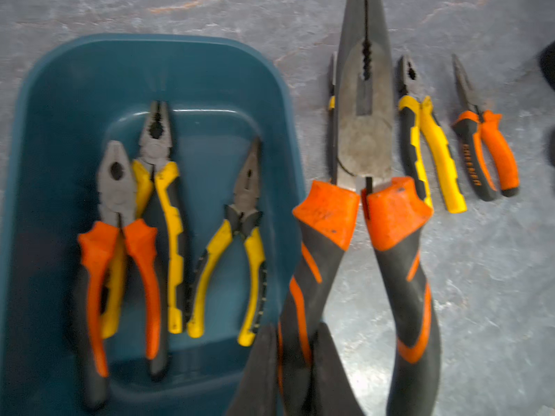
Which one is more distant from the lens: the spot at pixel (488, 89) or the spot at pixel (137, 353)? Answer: the spot at pixel (488, 89)
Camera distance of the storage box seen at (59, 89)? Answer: 159mm
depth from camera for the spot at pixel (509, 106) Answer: 293mm
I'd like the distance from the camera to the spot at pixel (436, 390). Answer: 67mm
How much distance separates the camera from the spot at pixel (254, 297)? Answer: 187mm
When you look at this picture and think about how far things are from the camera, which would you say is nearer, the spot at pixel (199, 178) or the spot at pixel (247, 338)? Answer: the spot at pixel (247, 338)
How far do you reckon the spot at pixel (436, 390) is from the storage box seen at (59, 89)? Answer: 244mm
